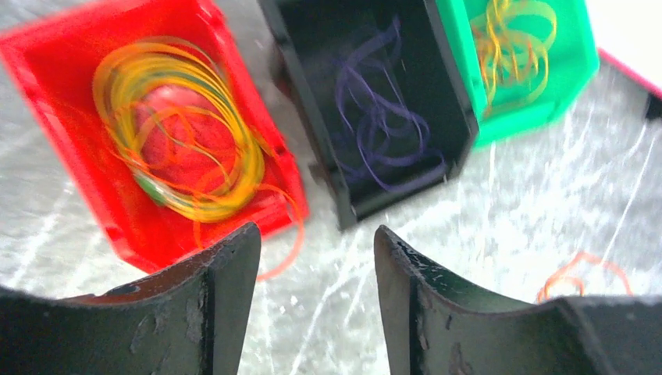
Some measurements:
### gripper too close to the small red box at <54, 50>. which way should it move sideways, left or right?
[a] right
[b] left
[a] right

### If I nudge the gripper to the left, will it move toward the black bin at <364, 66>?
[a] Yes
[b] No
[b] No

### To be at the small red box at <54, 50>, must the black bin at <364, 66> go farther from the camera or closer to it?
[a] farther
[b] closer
[b] closer

